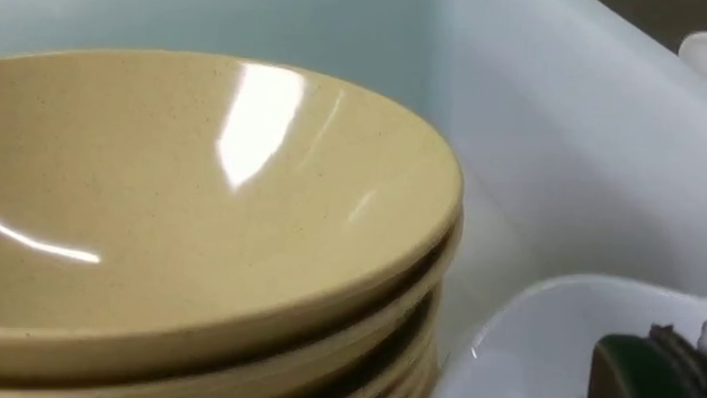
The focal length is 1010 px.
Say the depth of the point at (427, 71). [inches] 25.9 inches
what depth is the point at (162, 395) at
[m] 0.233 metres
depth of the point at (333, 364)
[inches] 10.4 inches
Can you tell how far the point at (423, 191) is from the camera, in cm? 32.3 centimetres
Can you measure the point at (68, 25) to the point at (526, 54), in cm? 27.0 centimetres
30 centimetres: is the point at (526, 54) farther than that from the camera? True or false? true
